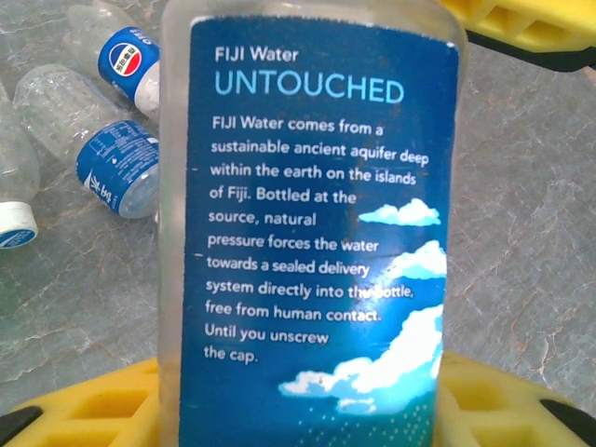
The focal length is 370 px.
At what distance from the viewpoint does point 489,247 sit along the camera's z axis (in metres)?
0.380

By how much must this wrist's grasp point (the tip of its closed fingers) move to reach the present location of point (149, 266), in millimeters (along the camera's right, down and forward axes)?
(-117, 0, 201)

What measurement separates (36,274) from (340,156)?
11.93 inches

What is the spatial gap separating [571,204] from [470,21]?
441mm

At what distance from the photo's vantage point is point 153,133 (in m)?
0.331

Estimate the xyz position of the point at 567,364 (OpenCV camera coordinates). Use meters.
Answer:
(0.265, 0.135, 0.350)

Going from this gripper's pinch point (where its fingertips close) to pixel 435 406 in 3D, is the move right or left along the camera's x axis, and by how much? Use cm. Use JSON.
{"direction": "right", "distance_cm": 2.2}

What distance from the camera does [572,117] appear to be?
495mm

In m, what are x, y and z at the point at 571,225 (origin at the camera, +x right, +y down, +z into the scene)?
(0.321, 0.002, 0.419)

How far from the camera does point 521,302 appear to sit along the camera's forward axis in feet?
1.196

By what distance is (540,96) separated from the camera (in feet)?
1.630

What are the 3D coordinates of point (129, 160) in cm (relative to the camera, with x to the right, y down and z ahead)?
(-11.6, -4.5, 25.8)

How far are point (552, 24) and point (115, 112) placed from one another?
0.276 meters

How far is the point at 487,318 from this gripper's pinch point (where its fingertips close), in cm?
32.0

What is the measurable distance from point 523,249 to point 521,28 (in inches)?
14.20

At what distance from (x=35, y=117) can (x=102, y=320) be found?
159 mm

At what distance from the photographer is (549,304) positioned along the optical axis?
0.371m

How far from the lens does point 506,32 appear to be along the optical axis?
9.6 cm

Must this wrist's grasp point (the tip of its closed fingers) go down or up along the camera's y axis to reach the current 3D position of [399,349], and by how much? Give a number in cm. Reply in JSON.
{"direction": "up", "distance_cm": 1.6}

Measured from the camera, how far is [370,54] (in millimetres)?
51

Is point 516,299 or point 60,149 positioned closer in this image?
point 60,149

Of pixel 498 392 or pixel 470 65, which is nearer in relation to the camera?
pixel 498 392

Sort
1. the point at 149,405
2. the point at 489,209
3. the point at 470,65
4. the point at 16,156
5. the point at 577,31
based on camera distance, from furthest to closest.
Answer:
1. the point at 470,65
2. the point at 489,209
3. the point at 16,156
4. the point at 577,31
5. the point at 149,405

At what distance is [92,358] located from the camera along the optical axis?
0.262 meters

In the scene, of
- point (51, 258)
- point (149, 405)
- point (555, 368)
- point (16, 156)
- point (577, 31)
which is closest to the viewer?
point (149, 405)

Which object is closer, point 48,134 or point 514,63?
point 48,134

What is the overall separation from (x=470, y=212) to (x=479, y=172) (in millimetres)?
57
